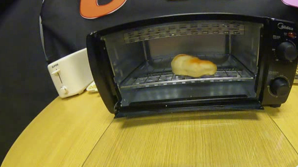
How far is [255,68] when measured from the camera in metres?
0.198

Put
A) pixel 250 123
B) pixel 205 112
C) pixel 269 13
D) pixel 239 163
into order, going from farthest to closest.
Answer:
pixel 269 13
pixel 205 112
pixel 250 123
pixel 239 163

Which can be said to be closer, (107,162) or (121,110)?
(107,162)

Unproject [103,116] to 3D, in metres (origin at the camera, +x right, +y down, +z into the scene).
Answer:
(-0.104, 0.076, 0.330)

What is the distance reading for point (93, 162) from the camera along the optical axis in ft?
0.659

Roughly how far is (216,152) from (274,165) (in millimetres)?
79

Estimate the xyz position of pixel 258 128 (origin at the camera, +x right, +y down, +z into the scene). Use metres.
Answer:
(0.162, 0.071, 0.184)

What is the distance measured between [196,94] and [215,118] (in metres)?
0.059

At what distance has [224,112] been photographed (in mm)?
243

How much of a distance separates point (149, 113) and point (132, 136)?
54mm

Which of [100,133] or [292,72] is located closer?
[292,72]

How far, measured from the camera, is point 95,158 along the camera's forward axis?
21.1 centimetres

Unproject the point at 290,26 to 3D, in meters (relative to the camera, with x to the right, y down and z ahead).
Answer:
(0.185, -0.117, 0.147)

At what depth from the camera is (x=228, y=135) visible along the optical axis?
188 mm

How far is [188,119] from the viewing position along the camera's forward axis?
0.249 metres

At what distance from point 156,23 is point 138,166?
0.218 meters

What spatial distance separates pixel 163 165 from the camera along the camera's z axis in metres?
0.168

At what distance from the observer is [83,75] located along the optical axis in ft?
1.766

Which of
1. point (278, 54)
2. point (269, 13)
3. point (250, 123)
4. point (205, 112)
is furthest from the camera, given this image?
point (269, 13)

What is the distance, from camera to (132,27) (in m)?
0.219

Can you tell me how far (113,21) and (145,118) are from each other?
621 millimetres

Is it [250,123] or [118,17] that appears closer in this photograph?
[250,123]

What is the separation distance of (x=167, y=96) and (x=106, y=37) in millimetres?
159
